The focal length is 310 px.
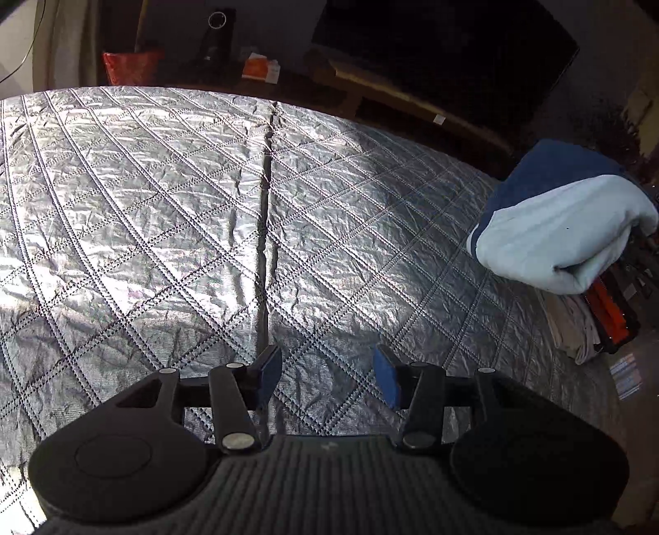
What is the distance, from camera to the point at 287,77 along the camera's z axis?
92.0cm

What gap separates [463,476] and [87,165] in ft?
1.291

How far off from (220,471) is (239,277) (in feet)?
0.643

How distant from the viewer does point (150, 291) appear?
201 mm

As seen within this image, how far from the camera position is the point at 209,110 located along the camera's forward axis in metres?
0.383

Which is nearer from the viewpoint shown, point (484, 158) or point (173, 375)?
point (173, 375)

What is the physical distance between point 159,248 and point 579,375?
0.533 m

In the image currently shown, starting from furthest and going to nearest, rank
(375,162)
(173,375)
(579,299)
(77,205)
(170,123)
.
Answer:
(375,162), (170,123), (579,299), (77,205), (173,375)

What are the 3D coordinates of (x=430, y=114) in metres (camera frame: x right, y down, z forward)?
(0.353, -0.567, 0.905)

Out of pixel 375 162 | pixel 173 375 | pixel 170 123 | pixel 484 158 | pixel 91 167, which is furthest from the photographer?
pixel 484 158

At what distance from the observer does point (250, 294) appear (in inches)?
9.04

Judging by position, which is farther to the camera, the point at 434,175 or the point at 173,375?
the point at 434,175

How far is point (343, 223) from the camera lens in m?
0.319

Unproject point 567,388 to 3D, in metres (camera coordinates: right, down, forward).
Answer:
(0.313, 0.140, 0.293)

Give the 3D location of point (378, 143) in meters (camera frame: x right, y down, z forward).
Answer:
(0.087, -0.230, 0.477)

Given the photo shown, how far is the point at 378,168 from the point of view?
0.430 metres

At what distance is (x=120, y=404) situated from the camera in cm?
6.9

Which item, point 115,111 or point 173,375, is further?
point 115,111

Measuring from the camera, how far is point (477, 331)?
29.4cm

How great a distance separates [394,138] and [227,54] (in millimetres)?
777

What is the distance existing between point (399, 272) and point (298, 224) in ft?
0.360

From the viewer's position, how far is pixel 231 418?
0.228 feet

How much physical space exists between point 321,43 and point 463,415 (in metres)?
1.089
